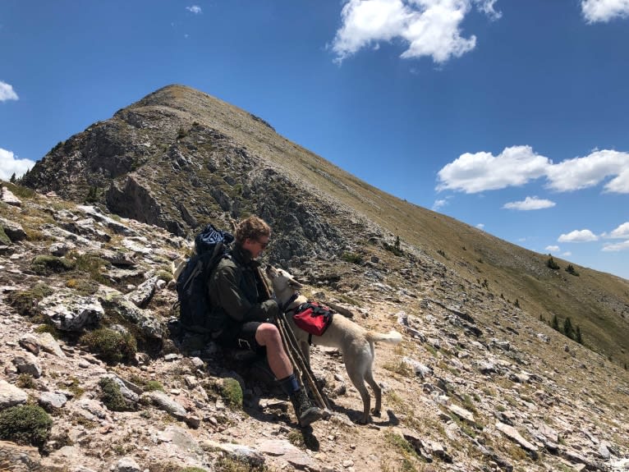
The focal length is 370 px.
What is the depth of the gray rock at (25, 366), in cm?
412.5
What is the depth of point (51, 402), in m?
3.861
